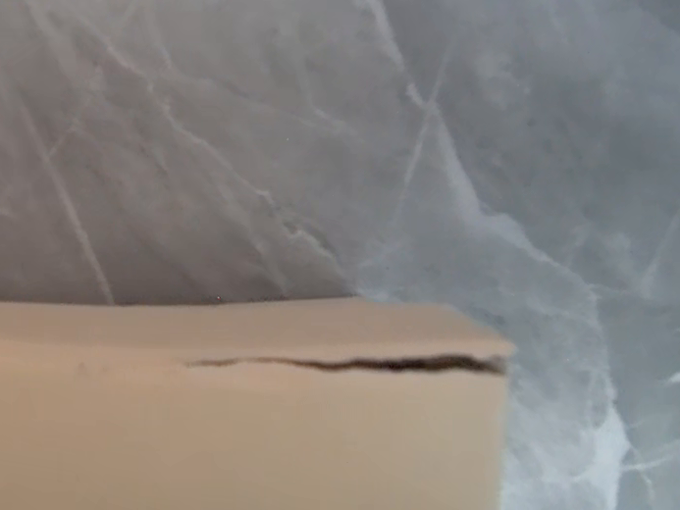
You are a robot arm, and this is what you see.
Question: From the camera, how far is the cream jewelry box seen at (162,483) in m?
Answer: 0.079 meters

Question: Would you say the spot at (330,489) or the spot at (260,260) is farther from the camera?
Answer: the spot at (260,260)

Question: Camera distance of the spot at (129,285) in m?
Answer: 0.121 meters

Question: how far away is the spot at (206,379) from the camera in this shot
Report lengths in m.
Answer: 0.079 meters

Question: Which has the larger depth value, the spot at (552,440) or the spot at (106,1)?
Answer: the spot at (552,440)

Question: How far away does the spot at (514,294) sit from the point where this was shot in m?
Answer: 0.163 meters

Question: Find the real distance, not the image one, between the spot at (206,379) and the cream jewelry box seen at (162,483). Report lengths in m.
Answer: 0.013 meters

